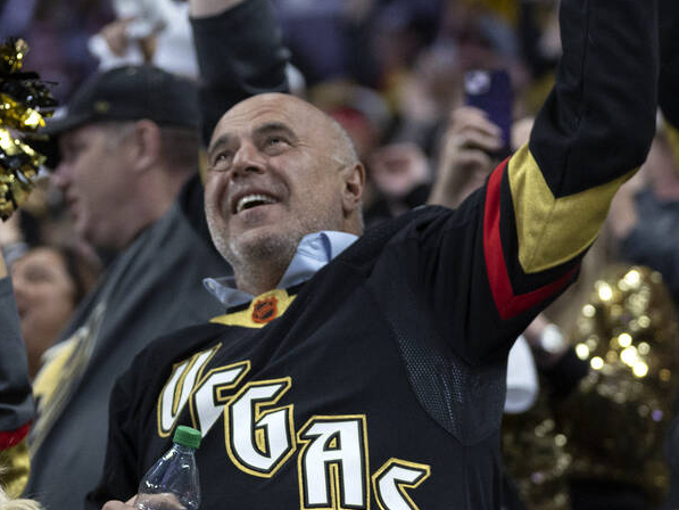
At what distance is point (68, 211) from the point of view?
10.1 metres

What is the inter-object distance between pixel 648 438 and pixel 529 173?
10.3 ft

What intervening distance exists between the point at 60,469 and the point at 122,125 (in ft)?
6.33

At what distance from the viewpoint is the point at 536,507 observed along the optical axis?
874cm

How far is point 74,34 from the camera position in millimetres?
23093

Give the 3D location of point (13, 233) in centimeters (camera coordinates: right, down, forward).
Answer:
(-114, -7, 1154)

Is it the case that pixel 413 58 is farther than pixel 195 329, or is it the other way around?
pixel 413 58

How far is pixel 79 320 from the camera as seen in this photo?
29.5ft

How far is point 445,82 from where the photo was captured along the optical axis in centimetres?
1589

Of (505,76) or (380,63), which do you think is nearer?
(505,76)

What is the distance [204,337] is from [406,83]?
10482mm

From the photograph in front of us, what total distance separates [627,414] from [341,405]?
2.85 meters

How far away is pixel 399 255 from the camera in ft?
20.4

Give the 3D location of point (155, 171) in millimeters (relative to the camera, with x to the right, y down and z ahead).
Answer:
(-522, -237, 9359)

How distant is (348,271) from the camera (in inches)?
247

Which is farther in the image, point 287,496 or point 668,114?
point 668,114

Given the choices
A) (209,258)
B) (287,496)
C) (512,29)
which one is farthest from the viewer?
(512,29)

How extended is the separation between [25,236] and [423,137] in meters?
2.40

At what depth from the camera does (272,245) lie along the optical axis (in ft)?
22.0

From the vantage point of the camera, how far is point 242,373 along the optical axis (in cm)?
619

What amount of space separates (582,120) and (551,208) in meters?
0.16

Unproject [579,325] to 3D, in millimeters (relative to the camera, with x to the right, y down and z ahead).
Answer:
(643, 187, 8910)

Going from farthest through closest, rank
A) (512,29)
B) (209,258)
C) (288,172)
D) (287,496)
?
1. (512,29)
2. (209,258)
3. (288,172)
4. (287,496)
